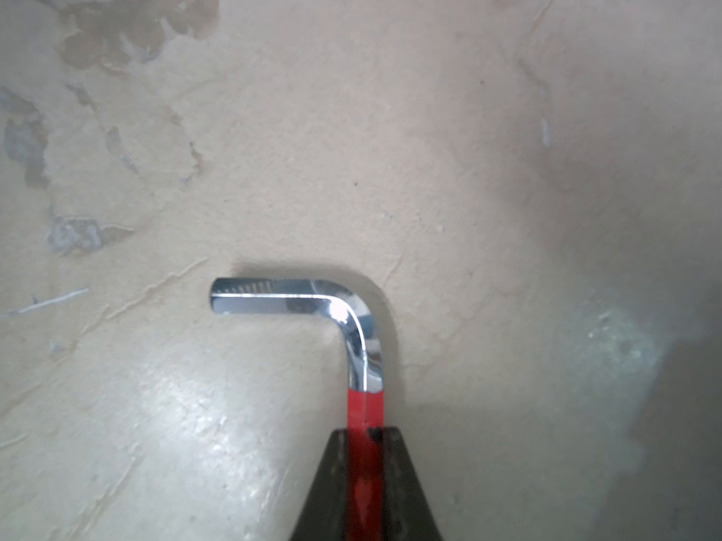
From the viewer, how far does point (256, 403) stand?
104 mm

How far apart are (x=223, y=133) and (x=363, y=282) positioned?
0.068 meters

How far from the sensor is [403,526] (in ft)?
0.207

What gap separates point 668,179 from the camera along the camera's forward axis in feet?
0.358

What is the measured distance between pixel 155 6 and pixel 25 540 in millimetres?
168

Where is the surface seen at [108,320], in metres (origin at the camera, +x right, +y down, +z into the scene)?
(-0.081, 0.015, 0.107)

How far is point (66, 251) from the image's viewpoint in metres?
0.110

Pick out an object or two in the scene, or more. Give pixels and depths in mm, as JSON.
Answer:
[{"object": "chrome L-shaped hex key", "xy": [358, 332], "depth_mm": 96}]

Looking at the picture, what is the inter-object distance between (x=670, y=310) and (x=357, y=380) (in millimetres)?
102

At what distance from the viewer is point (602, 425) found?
0.102m

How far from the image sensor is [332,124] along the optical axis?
11.3 centimetres

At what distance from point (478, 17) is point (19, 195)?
168 mm

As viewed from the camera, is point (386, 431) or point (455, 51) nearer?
point (386, 431)

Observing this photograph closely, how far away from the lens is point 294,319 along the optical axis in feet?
0.350

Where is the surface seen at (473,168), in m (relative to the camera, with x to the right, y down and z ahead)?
(0.038, -0.032, 0.111)

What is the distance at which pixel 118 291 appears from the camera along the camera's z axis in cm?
10.8

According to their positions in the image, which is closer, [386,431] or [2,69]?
[386,431]
